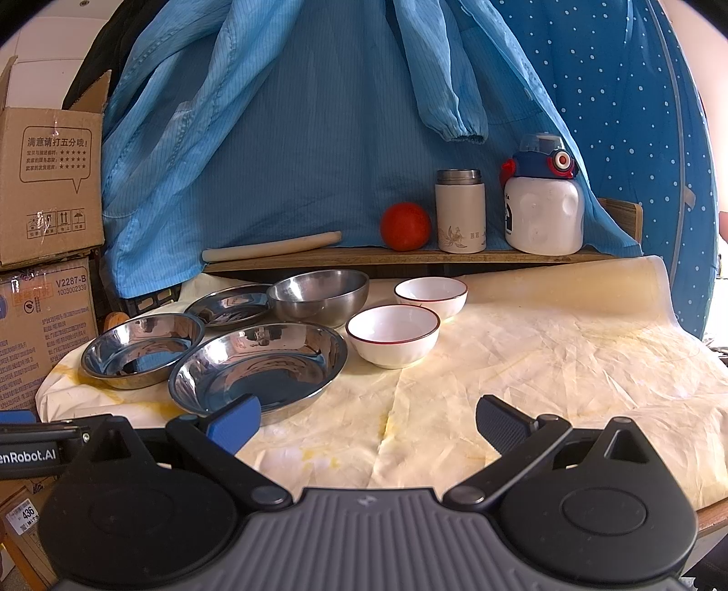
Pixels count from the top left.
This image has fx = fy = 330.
Prompt: Is it the cream-covered table near x=546, y=364 or the spot at x=552, y=167 that's closer to the camera? Use a full sentence.
Response: In this photo, of the cream-covered table near x=546, y=364 and the spot at x=552, y=167, the one closer to the camera is the cream-covered table near x=546, y=364.

Prompt: I'm wondering how far the spot at x=395, y=108 is from the spot at x=552, y=167. Use a full sentence.
Response: The distance from the spot at x=552, y=167 to the spot at x=395, y=108 is 22.3 cm.

Prompt: which of the spot at x=259, y=127 and the spot at x=395, y=108 does the camera see from farther away
Use a full sentence.
Response: Of the spot at x=259, y=127 and the spot at x=395, y=108, the one sitting further away is the spot at x=259, y=127.

Prompt: Depth of the spot at x=311, y=63 from the viewer? Use a full sentence.
Response: Measured from the camera, the spot at x=311, y=63 is 43.3 cm away.

Prompt: Which one is closer to the lens, the spot at x=289, y=217 or the spot at x=425, y=428, in this image? Use a full sentence.
Response: Comparing how far the spot at x=289, y=217 and the spot at x=425, y=428 are from the camera, the nearer is the spot at x=425, y=428.

Prompt: Tell me how far into the scene the spot at x=173, y=227 sits, measured from the camera. Use a full sentence.
Response: The camera is separated from the spot at x=173, y=227 by 46.6 cm.

Prompt: How far would I have to move to get from the spot at x=173, y=227 to the cream-covered table near x=546, y=364 in a straight line? Use a full sentence.
Response: A straight line from the spot at x=173, y=227 to the cream-covered table near x=546, y=364 would be 54.8 cm long.

